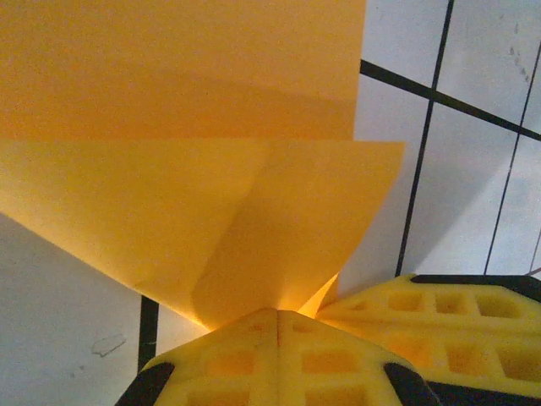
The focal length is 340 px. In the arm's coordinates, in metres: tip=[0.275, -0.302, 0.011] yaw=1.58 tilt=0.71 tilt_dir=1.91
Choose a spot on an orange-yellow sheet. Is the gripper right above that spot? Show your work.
Orange-yellow sheet: pixel (222, 228)
Spot straight below the gripper: (267, 322)
Gap right in the picture ≈ -0.017 m
Gap up in the picture ≈ 0.032 m
Picture right, in the arm's axes = (cos(yaw), sin(yaw)) = (cos(1.58), sin(1.58)) = (-0.009, 1.000)
Picture up, in the arm's axes = (-sin(yaw), cos(yaw)) = (-1.000, -0.009)
Move = gap right × picture right + gap up × picture up = -0.017 × (-0.009, 1.000) + 0.032 × (-1.000, -0.009) = (-0.032, -0.017) m
Target = tip + move = (0.275, -0.302) + (-0.032, -0.017) = (0.243, -0.319) m
Distance to move = √((-0.032)² + (-0.017)²) = 0.036 m
Lined up (within 0.02 m)? 0.036 ≥ 0.02, so no
